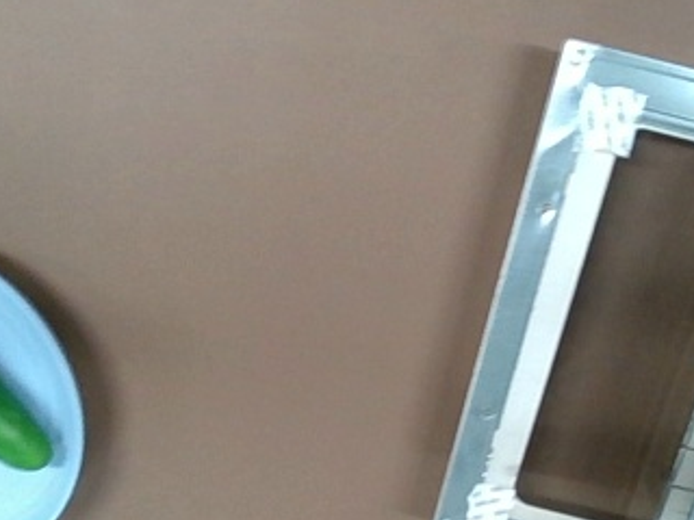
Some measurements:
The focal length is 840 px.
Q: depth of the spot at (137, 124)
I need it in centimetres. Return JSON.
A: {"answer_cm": 49.5}
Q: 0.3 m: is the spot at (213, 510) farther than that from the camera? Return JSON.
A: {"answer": true}
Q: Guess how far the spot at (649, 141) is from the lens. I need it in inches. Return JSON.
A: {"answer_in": 18.2}
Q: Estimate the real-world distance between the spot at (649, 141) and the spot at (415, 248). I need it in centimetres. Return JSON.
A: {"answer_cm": 14.4}
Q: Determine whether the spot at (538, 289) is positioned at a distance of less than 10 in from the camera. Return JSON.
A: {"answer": false}
